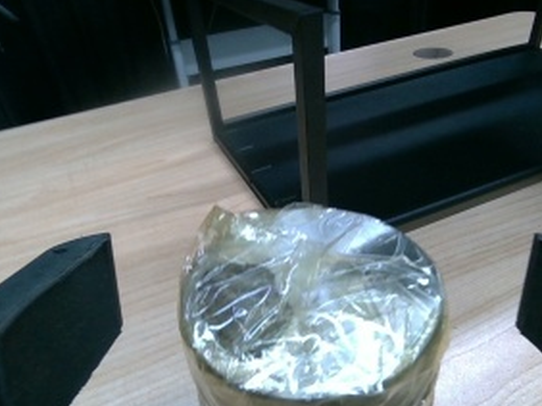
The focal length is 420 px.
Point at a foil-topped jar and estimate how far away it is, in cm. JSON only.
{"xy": [314, 322], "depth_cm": 7.0}
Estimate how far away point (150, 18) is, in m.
1.731
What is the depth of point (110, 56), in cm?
177.8
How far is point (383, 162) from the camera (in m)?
0.275
